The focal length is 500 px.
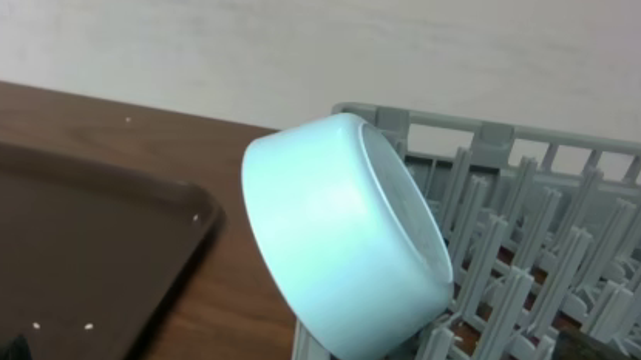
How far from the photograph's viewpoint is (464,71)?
57.1 cm

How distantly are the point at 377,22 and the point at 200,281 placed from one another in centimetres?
35.0

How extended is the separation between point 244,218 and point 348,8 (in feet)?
0.878

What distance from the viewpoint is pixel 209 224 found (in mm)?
422

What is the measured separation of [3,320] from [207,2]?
15.93 inches

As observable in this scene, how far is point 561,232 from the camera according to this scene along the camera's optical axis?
1.481 feet

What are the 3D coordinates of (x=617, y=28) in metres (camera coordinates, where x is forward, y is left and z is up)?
(0.531, -0.304, 0.155)

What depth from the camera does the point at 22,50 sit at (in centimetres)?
63.1

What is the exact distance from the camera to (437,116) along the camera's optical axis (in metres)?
0.451

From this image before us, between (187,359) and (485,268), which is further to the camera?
(485,268)

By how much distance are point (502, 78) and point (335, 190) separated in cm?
43.9

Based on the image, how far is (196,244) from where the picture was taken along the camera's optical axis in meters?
0.393

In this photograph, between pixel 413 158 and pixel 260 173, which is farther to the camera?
pixel 413 158

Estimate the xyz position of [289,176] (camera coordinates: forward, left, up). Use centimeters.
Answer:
(20.1, 1.3, 0.1)

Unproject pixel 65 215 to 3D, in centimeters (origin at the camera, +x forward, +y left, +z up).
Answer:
(41.3, 21.7, -3.0)

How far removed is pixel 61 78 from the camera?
640mm

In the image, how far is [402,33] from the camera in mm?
563

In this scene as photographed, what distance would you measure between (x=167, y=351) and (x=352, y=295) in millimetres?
172

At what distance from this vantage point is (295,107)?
61.5 cm

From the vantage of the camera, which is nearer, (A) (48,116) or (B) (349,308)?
(B) (349,308)

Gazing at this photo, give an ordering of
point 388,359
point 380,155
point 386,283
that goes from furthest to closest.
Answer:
1. point 388,359
2. point 380,155
3. point 386,283

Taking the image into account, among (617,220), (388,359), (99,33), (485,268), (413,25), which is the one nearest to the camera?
(388,359)

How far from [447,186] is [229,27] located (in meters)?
0.311
